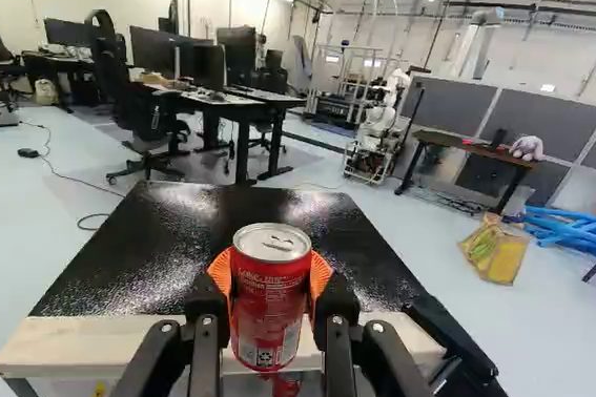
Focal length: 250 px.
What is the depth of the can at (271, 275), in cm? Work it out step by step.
Real size ≈ 11.5 cm
Edges: (271, 223), (271, 371)
Apparent size = 371 - 223 = 148 px
Depth = focal length · real size / apparent size = 250 · 11.5 / 148 = 19.4 cm
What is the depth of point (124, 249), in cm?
35.9
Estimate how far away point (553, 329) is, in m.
1.362
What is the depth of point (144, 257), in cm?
35.0
